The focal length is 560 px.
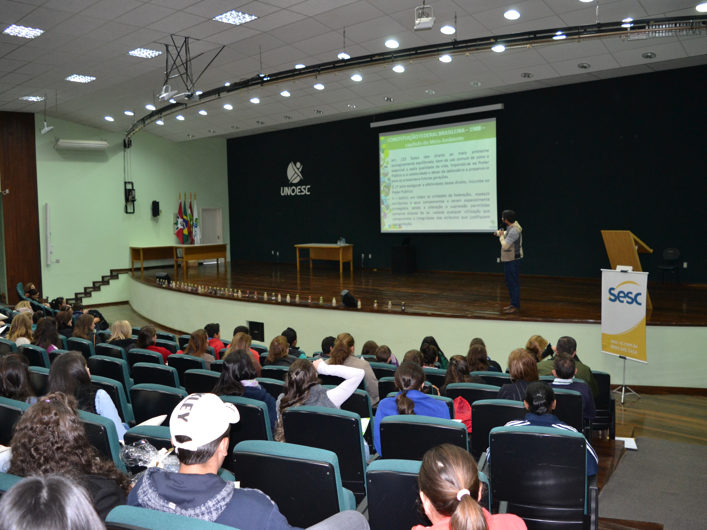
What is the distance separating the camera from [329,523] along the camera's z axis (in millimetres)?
1549

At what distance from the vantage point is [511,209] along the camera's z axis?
40.5 feet

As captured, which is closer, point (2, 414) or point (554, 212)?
point (2, 414)

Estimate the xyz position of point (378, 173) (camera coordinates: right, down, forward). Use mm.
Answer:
(645, -2350, 14339)

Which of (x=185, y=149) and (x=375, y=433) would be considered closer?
(x=375, y=433)

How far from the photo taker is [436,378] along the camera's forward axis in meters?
4.46

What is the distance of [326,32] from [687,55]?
199 inches

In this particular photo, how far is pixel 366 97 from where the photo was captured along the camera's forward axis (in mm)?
10939

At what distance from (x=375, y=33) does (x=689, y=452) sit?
6075 mm

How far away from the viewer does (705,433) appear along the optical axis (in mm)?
5212

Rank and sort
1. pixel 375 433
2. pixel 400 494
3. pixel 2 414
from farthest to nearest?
pixel 375 433, pixel 2 414, pixel 400 494

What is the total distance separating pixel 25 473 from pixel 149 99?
11.3 metres

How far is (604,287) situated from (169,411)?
5.17 metres

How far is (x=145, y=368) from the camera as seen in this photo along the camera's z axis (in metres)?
4.24

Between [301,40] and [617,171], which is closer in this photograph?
[301,40]

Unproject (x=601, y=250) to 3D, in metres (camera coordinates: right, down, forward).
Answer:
(4.90, -0.28, 11.06)

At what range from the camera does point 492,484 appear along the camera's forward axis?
2.53 meters

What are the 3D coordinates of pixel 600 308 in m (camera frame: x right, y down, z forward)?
(3.37, 0.60, 7.62)

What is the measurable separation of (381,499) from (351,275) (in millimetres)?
11224

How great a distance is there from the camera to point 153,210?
1564 centimetres

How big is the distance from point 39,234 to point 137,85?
17.2 ft

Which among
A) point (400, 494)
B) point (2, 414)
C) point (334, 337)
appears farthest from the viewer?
point (334, 337)

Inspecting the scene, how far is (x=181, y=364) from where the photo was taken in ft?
15.7
